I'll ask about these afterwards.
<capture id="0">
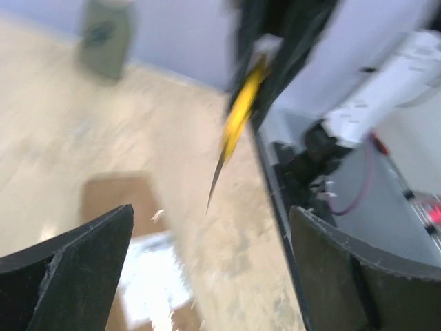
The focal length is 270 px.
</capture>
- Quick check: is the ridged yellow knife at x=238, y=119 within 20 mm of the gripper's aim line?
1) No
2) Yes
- 1
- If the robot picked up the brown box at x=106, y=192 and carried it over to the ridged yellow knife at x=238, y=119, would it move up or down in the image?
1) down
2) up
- 2
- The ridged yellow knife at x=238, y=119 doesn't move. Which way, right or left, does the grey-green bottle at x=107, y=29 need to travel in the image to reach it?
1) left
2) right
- 2
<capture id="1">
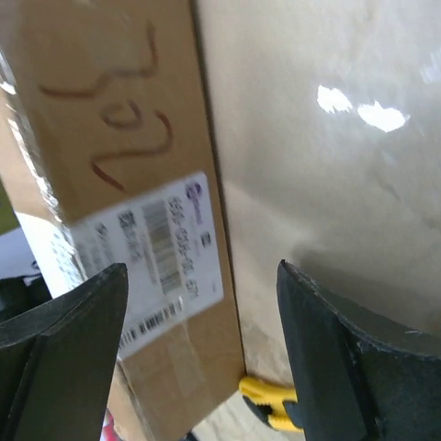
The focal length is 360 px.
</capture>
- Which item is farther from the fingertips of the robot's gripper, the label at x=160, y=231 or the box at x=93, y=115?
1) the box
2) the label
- 1
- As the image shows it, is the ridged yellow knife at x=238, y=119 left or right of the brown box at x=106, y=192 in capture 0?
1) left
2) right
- 2
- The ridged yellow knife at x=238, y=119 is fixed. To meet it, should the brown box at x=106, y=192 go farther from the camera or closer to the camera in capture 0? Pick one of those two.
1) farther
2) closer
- 2
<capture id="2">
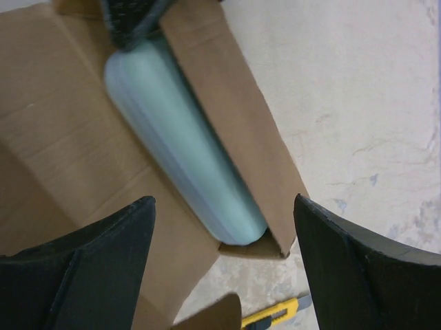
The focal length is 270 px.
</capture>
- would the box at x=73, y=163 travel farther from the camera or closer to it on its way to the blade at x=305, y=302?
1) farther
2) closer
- 1
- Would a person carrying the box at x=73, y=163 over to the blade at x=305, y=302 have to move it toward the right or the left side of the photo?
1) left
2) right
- 2
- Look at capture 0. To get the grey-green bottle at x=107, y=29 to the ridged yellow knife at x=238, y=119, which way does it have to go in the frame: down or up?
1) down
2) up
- 1
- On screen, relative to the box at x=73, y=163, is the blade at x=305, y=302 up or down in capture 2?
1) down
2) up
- 1
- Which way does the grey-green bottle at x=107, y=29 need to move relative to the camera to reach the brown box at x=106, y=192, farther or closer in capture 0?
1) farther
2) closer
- 2
